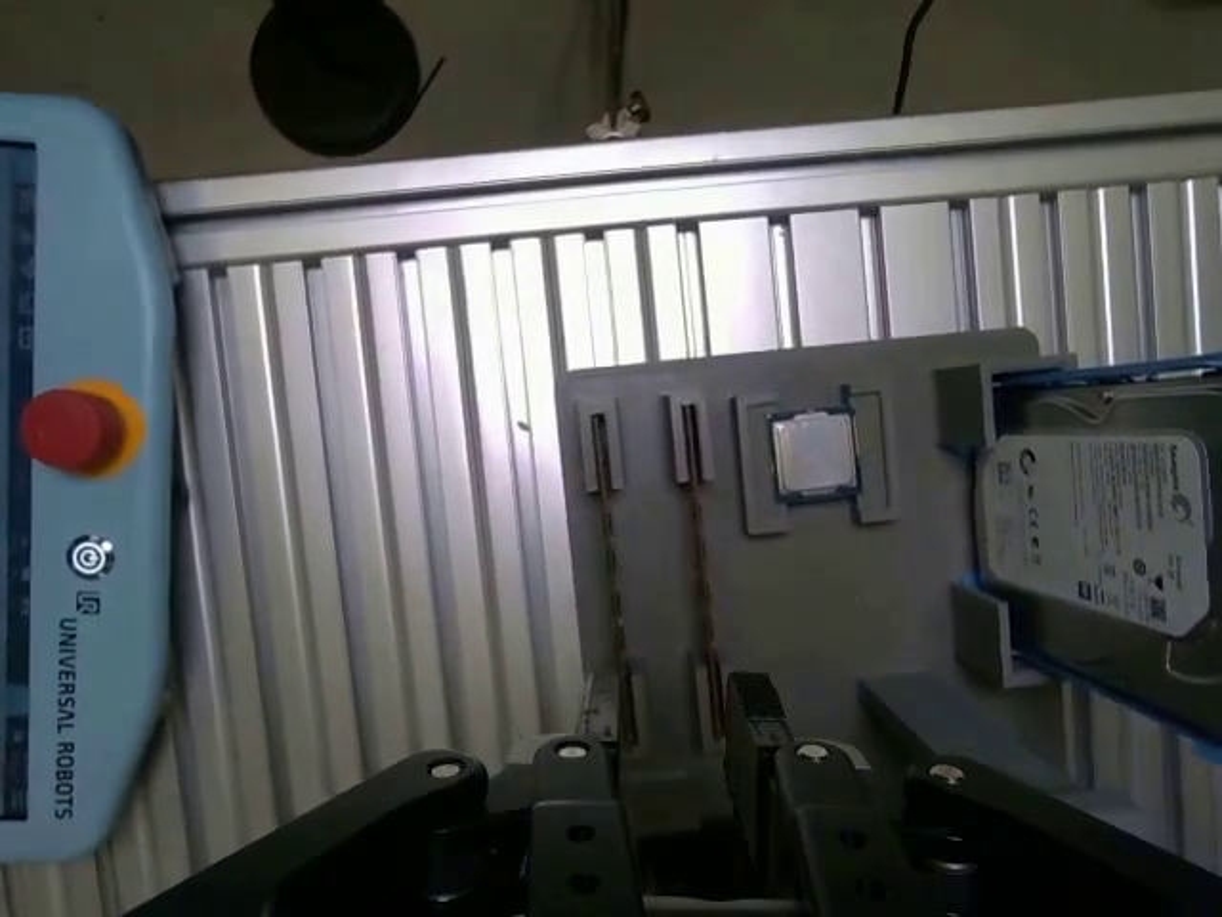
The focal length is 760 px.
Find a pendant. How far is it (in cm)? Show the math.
Location: (77, 480)
Edges: (87, 104), (87, 853)
Span in pixels = 853 − 104 = 749 px
True span ≈ 29.0 cm
Depth = focal length × true span ÷ span in pixels = 760 × 29.0 ÷ 749 = 29.4 cm
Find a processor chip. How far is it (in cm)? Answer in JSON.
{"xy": [816, 457], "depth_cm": 30.8}
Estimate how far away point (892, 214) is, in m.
0.323
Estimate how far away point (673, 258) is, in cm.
32.1
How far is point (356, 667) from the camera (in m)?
0.326
